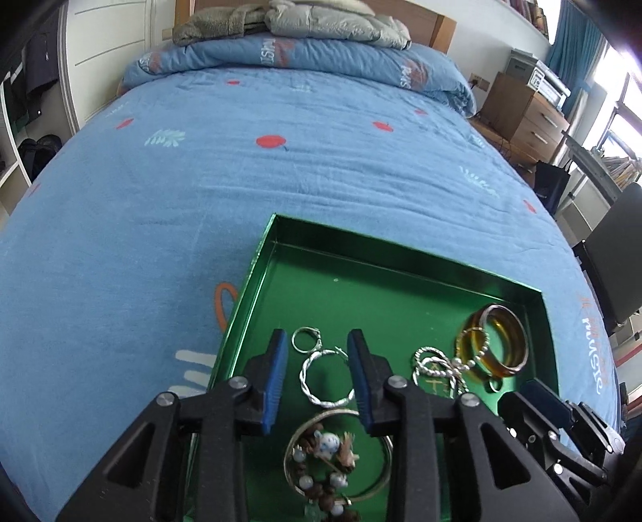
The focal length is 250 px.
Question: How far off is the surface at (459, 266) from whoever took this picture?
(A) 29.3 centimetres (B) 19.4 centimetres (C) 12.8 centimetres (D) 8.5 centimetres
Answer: B

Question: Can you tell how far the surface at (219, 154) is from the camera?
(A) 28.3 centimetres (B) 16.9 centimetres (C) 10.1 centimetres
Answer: A

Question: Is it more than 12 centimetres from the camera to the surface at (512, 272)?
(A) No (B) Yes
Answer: B

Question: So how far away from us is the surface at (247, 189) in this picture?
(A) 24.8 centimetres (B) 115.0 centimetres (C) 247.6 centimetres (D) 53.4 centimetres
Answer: A

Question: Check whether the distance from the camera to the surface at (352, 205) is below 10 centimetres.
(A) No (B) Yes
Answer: A

